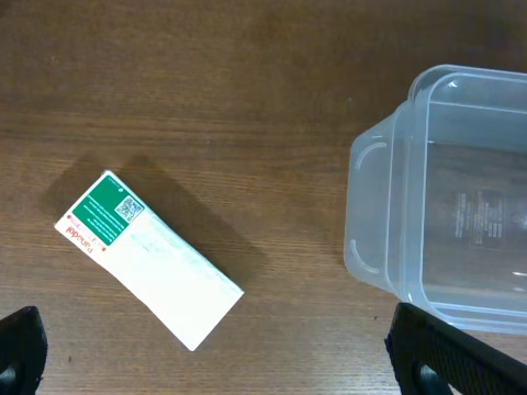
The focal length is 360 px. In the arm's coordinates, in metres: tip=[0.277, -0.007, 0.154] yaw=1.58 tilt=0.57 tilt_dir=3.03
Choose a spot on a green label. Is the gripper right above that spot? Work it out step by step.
Green label: pixel (108, 209)
Spot straight below the gripper: (203, 273)
Offset right in the picture ≈ -0.062 m
Offset up in the picture ≈ 0.041 m
Picture right, in the arm's axes = (cos(yaw), sin(yaw)) = (cos(1.58), sin(1.58)) = (-0.009, 1.000)
Picture up, in the arm's axes = (-sin(yaw), cos(yaw)) = (-1.000, -0.009)
Move = offset right × picture right + offset up × picture up = -0.062 × (-0.009, 1.000) + 0.041 × (-1.000, -0.009) = (-0.040, -0.062) m
New position = tip + move = (0.277, -0.007) + (-0.040, -0.062) = (0.237, -0.069) m
Length of the move = √((-0.040)² + (-0.062)²) = 0.074 m
Lined up (within 0.02 m)? 0.074 ≥ 0.02, so no
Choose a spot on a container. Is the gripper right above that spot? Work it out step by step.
Container: pixel (457, 234)
Spot straight below the gripper: (203, 273)
Offset right in the picture ≈ 0.200 m
Offset up in the picture ≈ 0.027 m
Picture right, in the arm's axes = (cos(yaw), sin(yaw)) = (cos(1.58), sin(1.58)) = (-0.009, 1.000)
Picture up, in the arm's axes = (-sin(yaw), cos(yaw)) = (-1.000, -0.009)
Move = offset right × picture right + offset up × picture up = 0.200 × (-0.009, 1.000) + 0.027 × (-1.000, -0.009) = (-0.029, 0.200) m
New position = tip + move = (0.277, -0.007) + (-0.029, 0.200) = (0.248, 0.193) m
Length of the move = √((-0.029)² + 0.200²) = 0.202 m
Lined up (within 0.02 m)? 0.202 ≥ 0.02, so no
